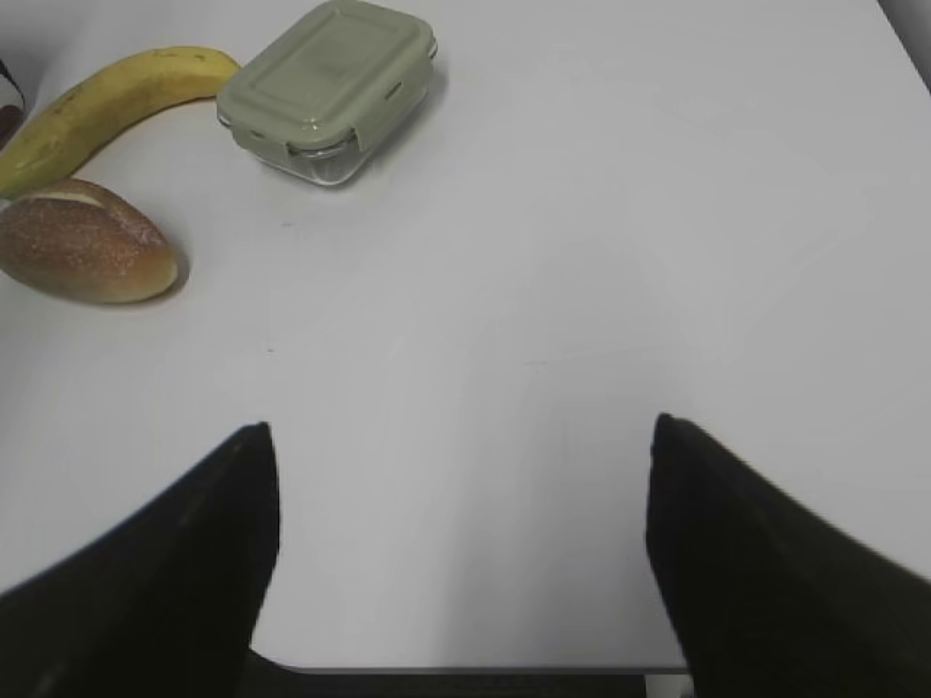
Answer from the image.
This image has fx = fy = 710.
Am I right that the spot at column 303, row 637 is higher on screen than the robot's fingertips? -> no
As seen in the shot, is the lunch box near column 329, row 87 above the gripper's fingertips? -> yes
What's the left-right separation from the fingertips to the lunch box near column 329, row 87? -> left by 7.6 cm
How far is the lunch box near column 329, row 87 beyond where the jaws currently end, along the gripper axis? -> 37.4 cm
